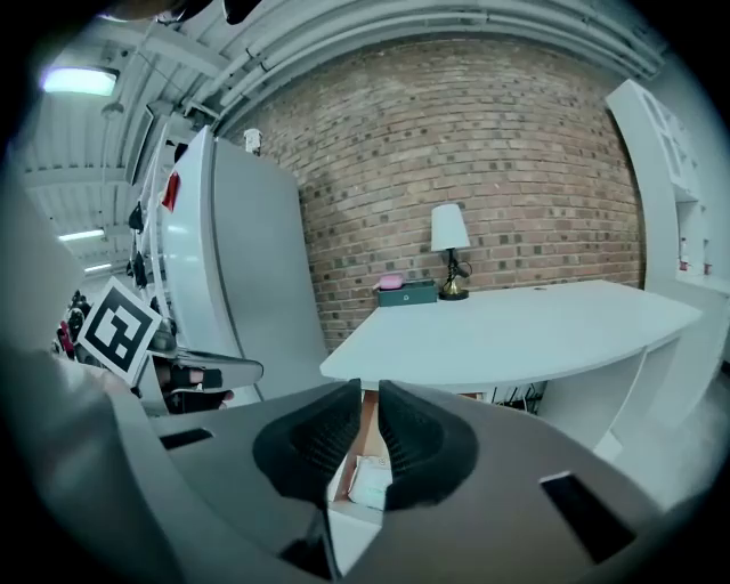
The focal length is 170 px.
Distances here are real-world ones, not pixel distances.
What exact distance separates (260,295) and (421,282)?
733mm

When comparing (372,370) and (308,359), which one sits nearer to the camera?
(372,370)

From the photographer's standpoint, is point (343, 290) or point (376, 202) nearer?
point (376, 202)

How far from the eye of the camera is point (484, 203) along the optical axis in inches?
27.69

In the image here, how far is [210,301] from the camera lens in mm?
433

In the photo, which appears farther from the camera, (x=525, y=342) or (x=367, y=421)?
(x=367, y=421)

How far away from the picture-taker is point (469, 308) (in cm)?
59.5

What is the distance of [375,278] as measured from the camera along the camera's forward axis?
939 millimetres

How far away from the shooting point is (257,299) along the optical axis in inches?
24.18

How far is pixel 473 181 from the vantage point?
694mm

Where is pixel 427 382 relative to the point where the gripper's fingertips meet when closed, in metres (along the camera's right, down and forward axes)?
(0.111, 0.106, 0.173)

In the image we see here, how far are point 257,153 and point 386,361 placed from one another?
105.5cm

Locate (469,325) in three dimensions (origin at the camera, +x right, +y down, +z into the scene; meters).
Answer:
(0.295, 0.095, 0.462)

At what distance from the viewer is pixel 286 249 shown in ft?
2.608

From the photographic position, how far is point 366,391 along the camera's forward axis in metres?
0.441

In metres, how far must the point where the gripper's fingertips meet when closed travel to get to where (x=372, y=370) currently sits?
0.259

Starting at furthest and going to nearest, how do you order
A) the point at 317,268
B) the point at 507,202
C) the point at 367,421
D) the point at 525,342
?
the point at 317,268, the point at 507,202, the point at 367,421, the point at 525,342

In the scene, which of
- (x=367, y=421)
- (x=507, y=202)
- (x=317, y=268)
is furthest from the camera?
(x=317, y=268)

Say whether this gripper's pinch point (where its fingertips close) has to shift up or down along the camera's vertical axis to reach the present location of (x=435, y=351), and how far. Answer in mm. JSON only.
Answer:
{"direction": "down", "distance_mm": 81}

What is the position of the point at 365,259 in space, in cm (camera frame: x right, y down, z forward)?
(-1.8, -18.6, 93.3)

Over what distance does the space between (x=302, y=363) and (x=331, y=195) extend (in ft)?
3.101

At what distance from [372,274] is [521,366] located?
78.0cm

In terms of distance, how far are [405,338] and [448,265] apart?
0.468 meters

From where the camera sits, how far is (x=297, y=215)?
87.9 centimetres

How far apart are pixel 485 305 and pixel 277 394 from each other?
93.7 centimetres

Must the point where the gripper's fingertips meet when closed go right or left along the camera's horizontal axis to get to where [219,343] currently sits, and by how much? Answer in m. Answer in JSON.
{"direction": "left", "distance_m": 0.499}

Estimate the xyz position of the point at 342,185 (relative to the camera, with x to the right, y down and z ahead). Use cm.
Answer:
(-14.9, -61.5, 88.4)
